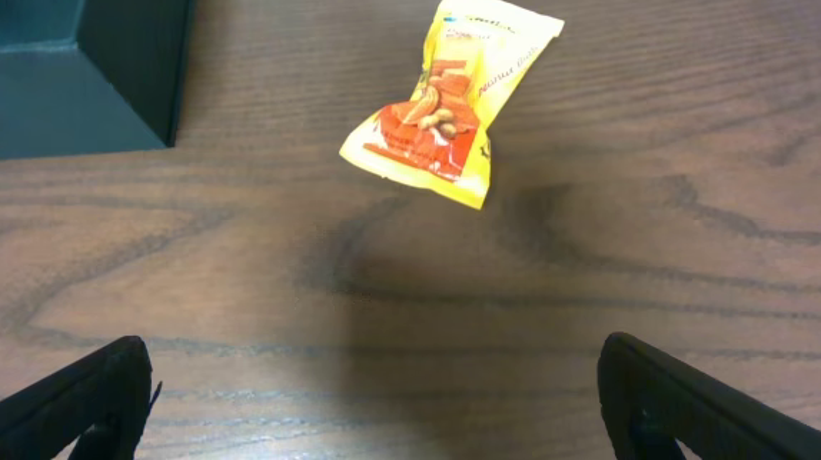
**State the gripper-frame displacement from the fingertips to the yellow snack packet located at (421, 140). [mm] Number only. Count right and down and forward as positive.**
22, -13, 118

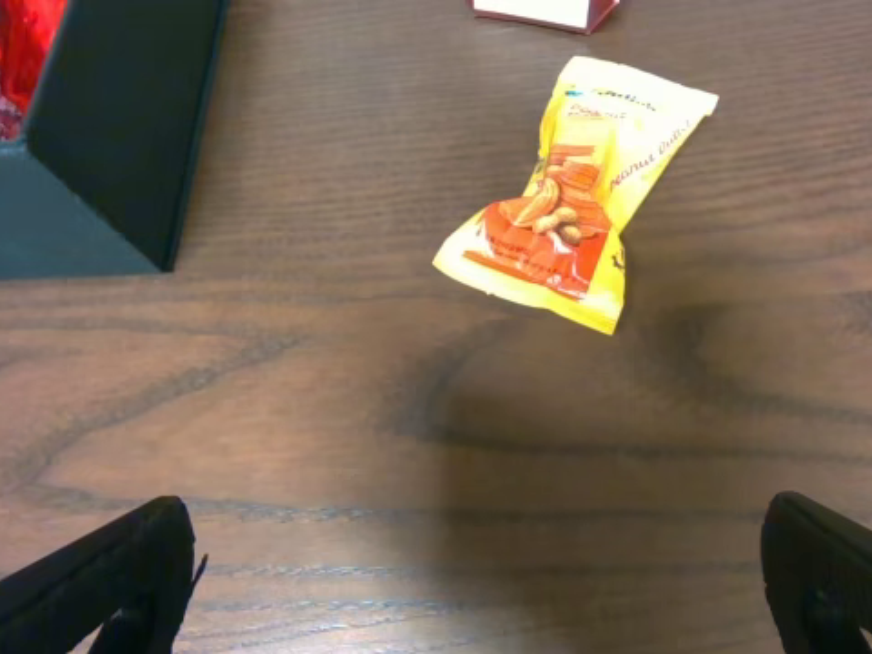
**State the gripper-frame displacement from the fingertips to the yellow-orange packet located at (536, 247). [mm] Number only. Use signs: + is right and down and forward.**
22, -13, 118

